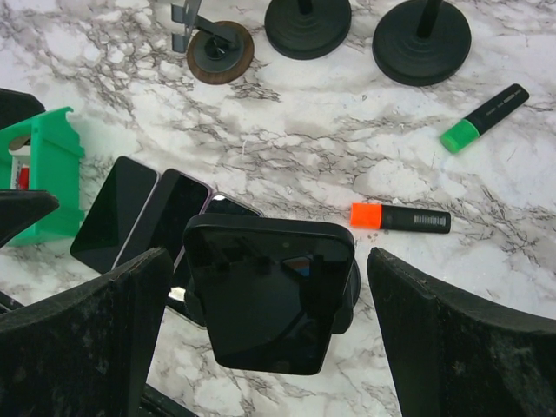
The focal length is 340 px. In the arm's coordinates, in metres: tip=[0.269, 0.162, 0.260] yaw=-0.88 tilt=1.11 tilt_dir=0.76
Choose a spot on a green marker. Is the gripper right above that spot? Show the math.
Green marker: at (497, 109)
Going straight down, the gripper lands at: (267, 255)
Gap right in the image ≈ 0.213 m
Gap up in the image ≈ 0.177 m
Image right, in the arm's axes = (cos(yaw), sin(yaw)) = (cos(-0.88), sin(-0.88)) = (0.637, -0.771)
Image up, in the arm's axes = (-sin(yaw), cos(yaw)) = (0.771, 0.637)
Move = gap right × image right + gap up × image up = 0.213 × (0.637, -0.771) + 0.177 × (0.771, 0.637) = (0.272, -0.051) m
Target = tip + move = (0.269, 0.162) + (0.272, -0.051) = (0.541, 0.111) m
Length of the move = √(0.272² + (-0.051)²) = 0.277 m
Lined up (within 0.02 m)? 0.277 ≥ 0.02, so no
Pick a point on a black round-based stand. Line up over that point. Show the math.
Black round-based stand: at (421, 39)
Going straight down, the gripper lands at: (267, 255)
Gap right in the image ≈ 0.142 m
Gap up in the image ≈ 0.269 m
Image right, in the arm's axes = (cos(yaw), sin(yaw)) = (cos(-0.88), sin(-0.88)) = (0.637, -0.771)
Image up, in the arm's axes = (-sin(yaw), cos(yaw)) = (0.771, 0.637)
Move = gap right × image right + gap up × image up = 0.142 × (0.637, -0.771) + 0.269 × (0.771, 0.637) = (0.298, 0.062) m
Target = tip + move = (0.269, 0.162) + (0.298, 0.062) = (0.567, 0.224) m
Length of the move = √(0.298² + 0.062²) = 0.304 m
Lined up before moving (within 0.02 m)? 0.304 ≥ 0.02, so no
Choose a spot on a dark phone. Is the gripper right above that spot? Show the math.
Dark phone: at (126, 190)
Going straight down, the gripper lands at: (267, 255)
Gap right in the image ≈ -0.231 m
Gap up in the image ≈ 0.114 m
Image right, in the arm's axes = (cos(yaw), sin(yaw)) = (cos(-0.88), sin(-0.88)) = (0.637, -0.771)
Image up, in the arm's axes = (-sin(yaw), cos(yaw)) = (0.771, 0.637)
Move = gap right × image right + gap up × image up = -0.231 × (0.637, -0.771) + 0.114 × (0.771, 0.637) = (-0.059, 0.251) m
Target = tip + move = (0.269, 0.162) + (-0.059, 0.251) = (0.210, 0.413) m
Length of the move = √((-0.059)² + 0.251²) = 0.258 m
Lined up (within 0.02 m)? 0.258 ≥ 0.02, so no
